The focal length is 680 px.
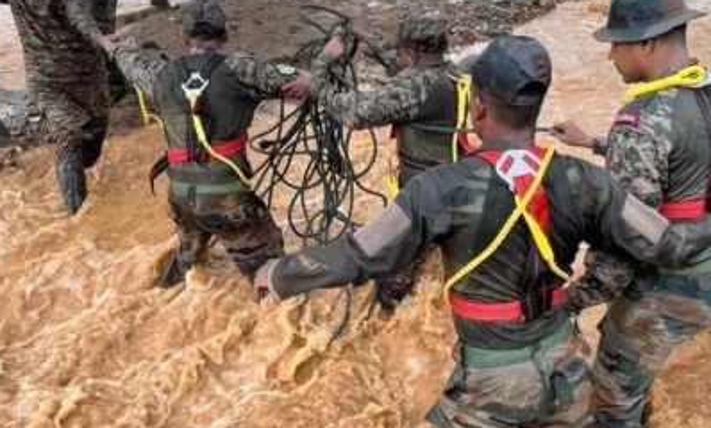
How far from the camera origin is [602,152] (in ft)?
8.30

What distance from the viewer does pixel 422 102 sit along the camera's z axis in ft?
10.4

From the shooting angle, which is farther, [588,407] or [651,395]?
[651,395]

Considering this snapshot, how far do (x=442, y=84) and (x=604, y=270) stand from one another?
4.29 ft

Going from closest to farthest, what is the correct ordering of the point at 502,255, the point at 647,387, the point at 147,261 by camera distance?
the point at 502,255 → the point at 647,387 → the point at 147,261

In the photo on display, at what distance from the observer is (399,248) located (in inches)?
73.2

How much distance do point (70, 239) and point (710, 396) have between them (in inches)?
166

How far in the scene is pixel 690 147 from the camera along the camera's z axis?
213 cm

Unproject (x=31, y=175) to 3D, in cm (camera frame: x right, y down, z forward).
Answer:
(-257, -32, 574)

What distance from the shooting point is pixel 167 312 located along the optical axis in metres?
4.25

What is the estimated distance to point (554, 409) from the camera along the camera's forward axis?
2188 mm

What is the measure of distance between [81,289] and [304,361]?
5.43 ft

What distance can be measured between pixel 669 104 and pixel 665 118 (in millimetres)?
51

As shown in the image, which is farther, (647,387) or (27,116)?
(27,116)

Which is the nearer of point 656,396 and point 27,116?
point 656,396

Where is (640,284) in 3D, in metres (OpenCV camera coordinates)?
(1.05, 0.26, 2.42)

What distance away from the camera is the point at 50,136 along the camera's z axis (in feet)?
20.3

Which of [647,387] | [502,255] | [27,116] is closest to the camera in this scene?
[502,255]

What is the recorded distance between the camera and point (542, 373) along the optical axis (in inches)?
84.0

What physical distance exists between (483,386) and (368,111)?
1486mm

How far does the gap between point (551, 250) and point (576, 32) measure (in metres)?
10.0

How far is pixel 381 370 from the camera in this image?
149 inches

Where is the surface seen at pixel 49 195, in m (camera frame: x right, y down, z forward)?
(-2.33, -0.15, 5.51)
